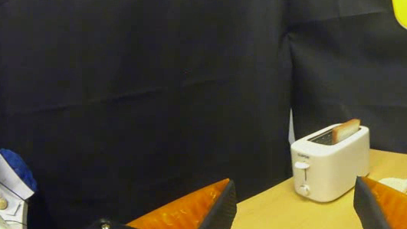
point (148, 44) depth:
28.8 in
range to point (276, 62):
35.3 in
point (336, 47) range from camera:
30.5 in
